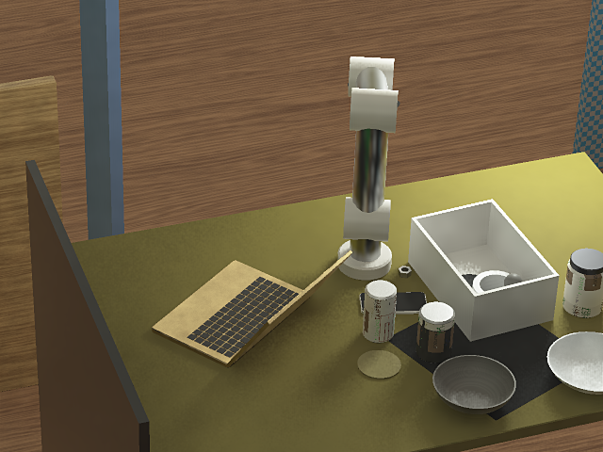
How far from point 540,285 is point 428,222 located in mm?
315

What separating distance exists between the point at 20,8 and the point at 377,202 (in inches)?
124.50

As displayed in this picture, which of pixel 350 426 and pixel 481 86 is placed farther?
pixel 481 86

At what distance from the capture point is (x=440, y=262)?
4384mm

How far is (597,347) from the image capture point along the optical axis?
4297 millimetres

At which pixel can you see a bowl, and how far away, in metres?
[474, 383], 4.208 metres

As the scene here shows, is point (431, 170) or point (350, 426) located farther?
point (431, 170)

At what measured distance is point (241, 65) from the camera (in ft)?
22.98

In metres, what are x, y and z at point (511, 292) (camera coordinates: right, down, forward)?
(0.438, 0.139, 4.295)

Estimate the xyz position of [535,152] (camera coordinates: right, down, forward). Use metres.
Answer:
(0.754, -0.238, 6.626)

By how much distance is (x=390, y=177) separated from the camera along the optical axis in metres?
6.48

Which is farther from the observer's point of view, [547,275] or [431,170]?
[431,170]

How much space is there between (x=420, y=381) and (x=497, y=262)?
0.46 m

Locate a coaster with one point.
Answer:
(379, 364)

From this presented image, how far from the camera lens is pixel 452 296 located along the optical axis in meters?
4.36

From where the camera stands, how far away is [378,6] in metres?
7.37

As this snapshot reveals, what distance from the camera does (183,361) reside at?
4247 mm

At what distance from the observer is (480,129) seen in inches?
264.75

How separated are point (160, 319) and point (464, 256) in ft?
2.32
